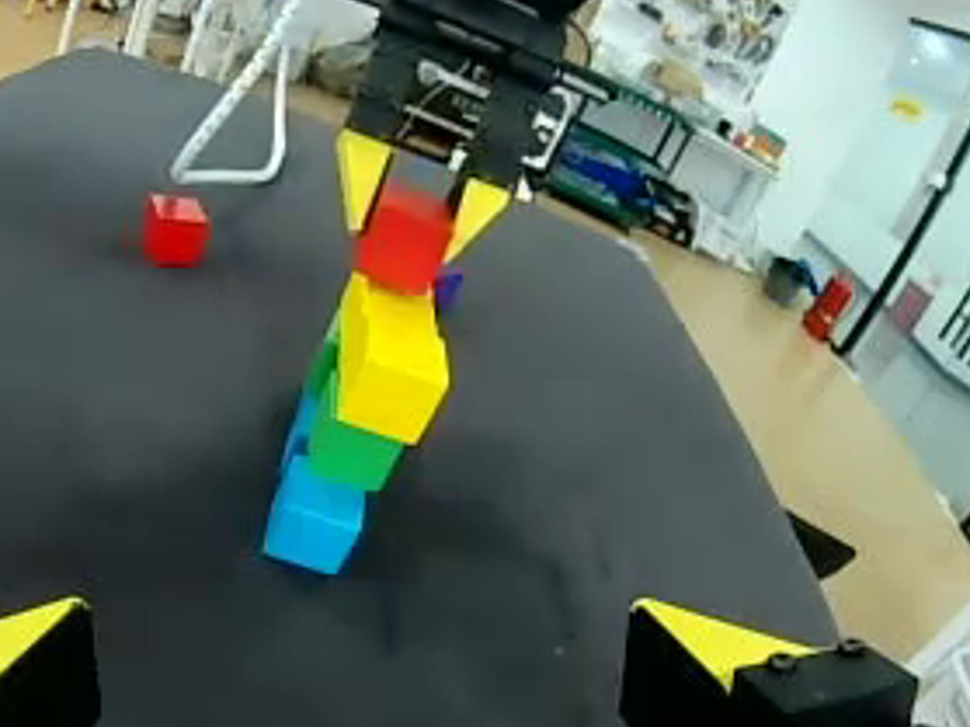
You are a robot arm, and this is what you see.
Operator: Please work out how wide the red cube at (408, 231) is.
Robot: about 32 millimeters
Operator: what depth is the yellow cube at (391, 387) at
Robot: about 250 millimeters
